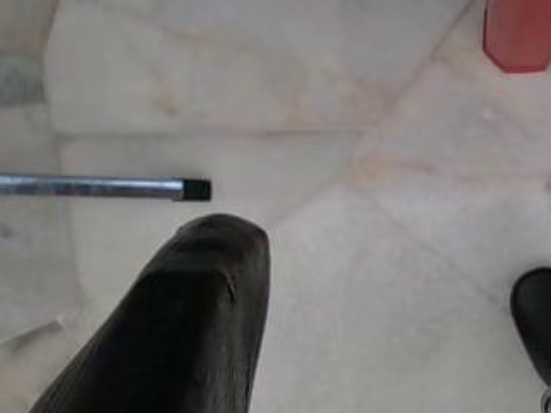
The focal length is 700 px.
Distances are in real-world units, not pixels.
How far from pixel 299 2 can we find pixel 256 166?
0.559 ft

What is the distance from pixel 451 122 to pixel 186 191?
0.271 m

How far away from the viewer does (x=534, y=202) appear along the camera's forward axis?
62.8 cm

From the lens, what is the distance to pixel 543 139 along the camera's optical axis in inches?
24.65

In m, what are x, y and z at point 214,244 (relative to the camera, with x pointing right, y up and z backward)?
(-0.007, -0.005, -0.088)

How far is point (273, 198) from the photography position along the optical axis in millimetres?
711

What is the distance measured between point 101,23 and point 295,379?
429 millimetres

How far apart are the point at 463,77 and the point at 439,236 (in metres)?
0.154

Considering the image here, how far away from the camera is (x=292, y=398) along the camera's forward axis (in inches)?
27.60

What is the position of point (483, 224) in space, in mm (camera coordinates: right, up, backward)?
(198, -17, -643)

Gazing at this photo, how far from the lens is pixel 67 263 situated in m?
0.786

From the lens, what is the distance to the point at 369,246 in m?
0.678

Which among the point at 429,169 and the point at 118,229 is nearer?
the point at 429,169

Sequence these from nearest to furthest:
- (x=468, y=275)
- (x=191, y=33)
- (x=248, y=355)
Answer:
1. (x=248, y=355)
2. (x=468, y=275)
3. (x=191, y=33)

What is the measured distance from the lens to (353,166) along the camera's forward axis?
684mm

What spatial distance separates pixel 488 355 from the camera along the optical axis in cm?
63.9

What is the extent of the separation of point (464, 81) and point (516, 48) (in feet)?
0.270

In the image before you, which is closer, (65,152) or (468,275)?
(468,275)

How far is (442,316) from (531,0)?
31.2cm

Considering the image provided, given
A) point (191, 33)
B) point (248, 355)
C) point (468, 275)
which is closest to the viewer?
point (248, 355)

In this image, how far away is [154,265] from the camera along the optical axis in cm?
8.3

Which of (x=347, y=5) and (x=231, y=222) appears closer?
(x=231, y=222)

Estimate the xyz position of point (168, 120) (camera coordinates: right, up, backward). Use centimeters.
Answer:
(-10.9, 9.0, -75.1)
